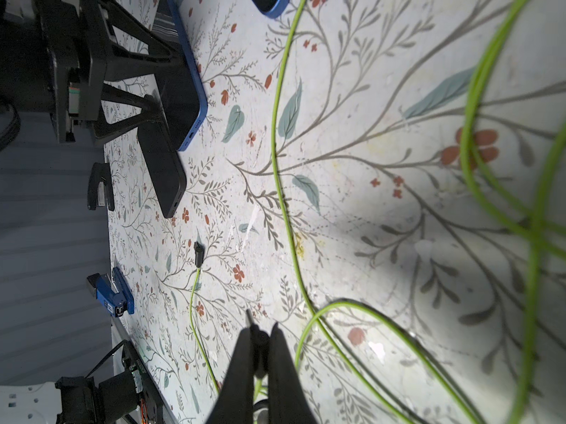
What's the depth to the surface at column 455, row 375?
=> 10.0 centimetres
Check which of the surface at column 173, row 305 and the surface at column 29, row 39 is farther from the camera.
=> The surface at column 173, row 305
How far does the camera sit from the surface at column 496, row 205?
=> 8.8 centimetres
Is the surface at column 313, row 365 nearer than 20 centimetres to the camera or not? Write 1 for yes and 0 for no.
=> 1
